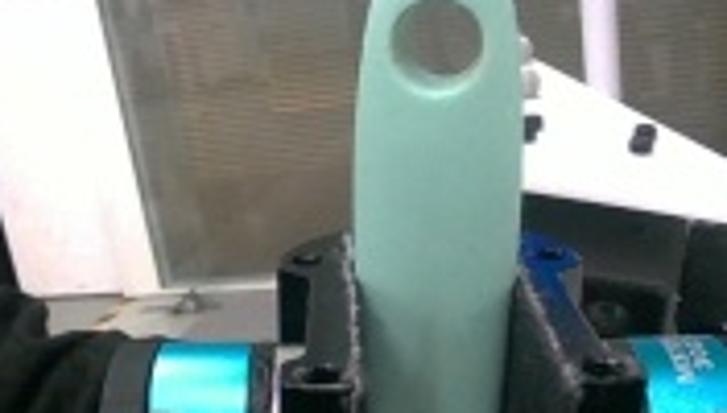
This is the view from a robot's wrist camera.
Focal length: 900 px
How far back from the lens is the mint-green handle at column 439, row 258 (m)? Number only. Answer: 0.10
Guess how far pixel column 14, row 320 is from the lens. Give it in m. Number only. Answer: 0.47
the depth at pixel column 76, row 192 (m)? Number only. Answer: 2.76
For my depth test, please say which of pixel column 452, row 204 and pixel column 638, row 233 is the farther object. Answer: pixel column 638, row 233
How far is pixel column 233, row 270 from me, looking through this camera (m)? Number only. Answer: 2.74
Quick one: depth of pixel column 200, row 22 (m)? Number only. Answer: 2.56
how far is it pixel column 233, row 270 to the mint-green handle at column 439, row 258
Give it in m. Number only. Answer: 2.68
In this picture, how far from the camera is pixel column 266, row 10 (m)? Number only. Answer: 2.51
